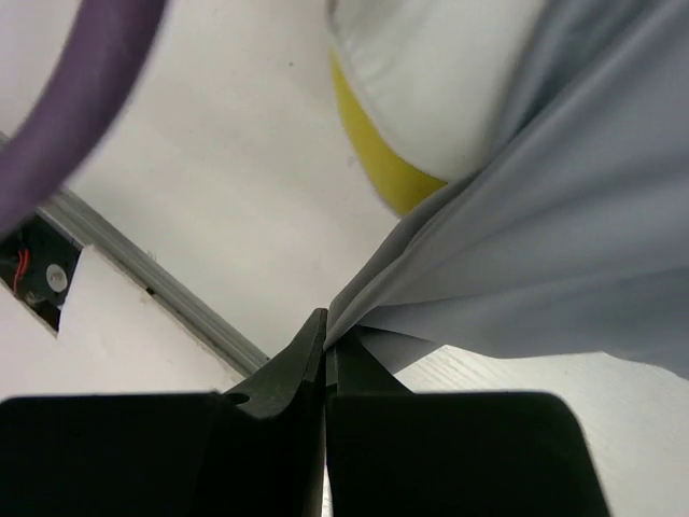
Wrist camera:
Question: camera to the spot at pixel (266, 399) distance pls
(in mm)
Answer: 73 mm

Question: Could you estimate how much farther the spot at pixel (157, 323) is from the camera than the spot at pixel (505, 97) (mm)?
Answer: 235 mm

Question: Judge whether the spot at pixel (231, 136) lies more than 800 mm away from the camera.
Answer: nope

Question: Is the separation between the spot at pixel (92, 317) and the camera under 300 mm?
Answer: nope

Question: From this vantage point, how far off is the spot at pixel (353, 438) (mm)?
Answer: 32 mm

